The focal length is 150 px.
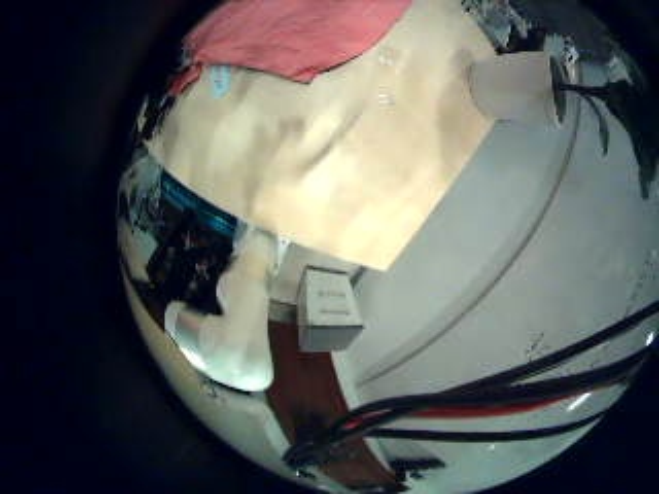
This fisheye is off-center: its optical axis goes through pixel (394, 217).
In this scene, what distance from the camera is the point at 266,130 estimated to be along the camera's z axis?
0.625 ft

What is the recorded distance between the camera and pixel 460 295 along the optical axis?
2.218ft

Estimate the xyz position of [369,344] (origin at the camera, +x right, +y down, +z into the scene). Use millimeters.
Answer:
(-187, 923, 910)

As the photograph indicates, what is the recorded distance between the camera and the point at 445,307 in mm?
697

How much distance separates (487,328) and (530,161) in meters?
0.851

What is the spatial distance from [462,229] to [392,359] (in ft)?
3.000

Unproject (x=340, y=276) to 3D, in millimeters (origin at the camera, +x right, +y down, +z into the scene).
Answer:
(-472, 513, 1241)

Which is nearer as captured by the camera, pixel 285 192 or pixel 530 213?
pixel 285 192

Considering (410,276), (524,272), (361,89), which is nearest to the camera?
(361,89)

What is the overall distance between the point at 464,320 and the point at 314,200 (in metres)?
0.771

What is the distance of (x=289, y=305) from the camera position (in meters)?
1.253

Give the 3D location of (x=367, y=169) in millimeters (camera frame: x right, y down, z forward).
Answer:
(-56, -97, 302)

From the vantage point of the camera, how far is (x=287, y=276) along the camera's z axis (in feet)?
3.679

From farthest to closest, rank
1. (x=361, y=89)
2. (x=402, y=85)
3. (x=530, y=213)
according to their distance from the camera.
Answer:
1. (x=530, y=213)
2. (x=402, y=85)
3. (x=361, y=89)

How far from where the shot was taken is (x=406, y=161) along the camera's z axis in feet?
1.076

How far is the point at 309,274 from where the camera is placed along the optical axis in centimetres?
106.9

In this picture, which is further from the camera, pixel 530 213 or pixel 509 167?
pixel 509 167

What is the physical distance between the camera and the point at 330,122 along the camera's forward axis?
0.764 feet

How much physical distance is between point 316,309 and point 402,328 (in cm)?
57.0

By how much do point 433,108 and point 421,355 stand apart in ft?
3.442

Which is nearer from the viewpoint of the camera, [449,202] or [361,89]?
[361,89]

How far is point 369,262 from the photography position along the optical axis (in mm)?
419

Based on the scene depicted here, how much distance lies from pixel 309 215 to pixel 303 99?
0.219 m
